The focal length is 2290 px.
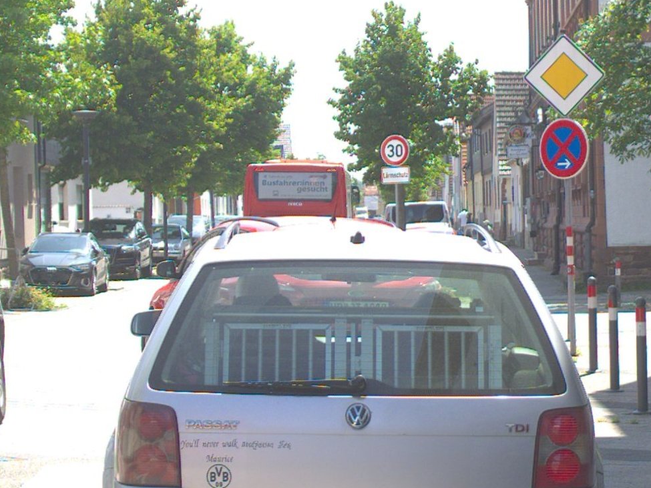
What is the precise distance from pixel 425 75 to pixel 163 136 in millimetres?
23014

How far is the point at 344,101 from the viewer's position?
45769mm

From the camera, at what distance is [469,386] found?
7710 millimetres

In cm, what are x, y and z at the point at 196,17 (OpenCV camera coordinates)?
(-388, -680, 6932)

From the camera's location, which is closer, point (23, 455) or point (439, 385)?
point (439, 385)

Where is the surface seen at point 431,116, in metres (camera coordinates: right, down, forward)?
(2.06, -2.47, 44.54)

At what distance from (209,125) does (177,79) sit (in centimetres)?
168

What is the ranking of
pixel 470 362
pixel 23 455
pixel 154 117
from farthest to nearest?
1. pixel 154 117
2. pixel 23 455
3. pixel 470 362

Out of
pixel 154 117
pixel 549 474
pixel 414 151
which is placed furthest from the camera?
pixel 154 117

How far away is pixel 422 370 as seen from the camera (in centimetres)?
752

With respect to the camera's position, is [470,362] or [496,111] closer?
[470,362]

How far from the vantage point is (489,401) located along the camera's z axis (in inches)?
289

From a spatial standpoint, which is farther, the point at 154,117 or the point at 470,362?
the point at 154,117

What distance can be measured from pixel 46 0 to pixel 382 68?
6.69 meters

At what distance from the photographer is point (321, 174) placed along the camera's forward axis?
5480 centimetres

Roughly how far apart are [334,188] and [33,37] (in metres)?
11.9

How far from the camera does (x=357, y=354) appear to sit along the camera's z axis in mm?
7416

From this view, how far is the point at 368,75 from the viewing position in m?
45.4

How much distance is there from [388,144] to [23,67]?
24.1 feet

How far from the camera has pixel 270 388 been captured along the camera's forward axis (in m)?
7.25

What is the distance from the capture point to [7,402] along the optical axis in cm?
1673

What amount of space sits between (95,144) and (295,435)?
196 ft

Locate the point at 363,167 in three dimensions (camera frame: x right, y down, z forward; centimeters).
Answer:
(92, -182, 5482)
